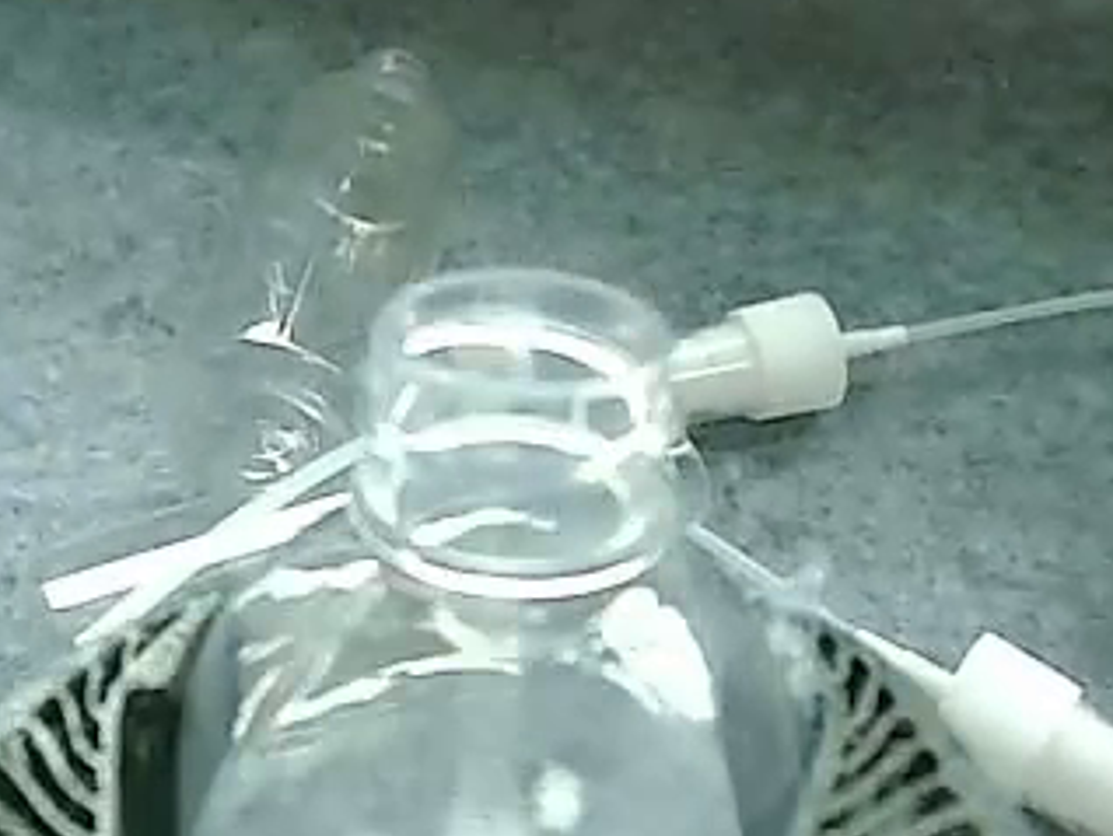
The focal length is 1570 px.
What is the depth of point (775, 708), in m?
0.110
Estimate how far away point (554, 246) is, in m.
0.353
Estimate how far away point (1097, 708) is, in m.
0.271
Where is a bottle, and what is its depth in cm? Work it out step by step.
Pixel: (495, 732)
Endpoints: (187, 724), (813, 724)
Size in the image = 813 - 187 = 626 px
Physical size ≈ 4.5 cm
Distance from the camera = focal length * physical size / size in the image = 1570 * 4.5 / 626 = 11.3 cm
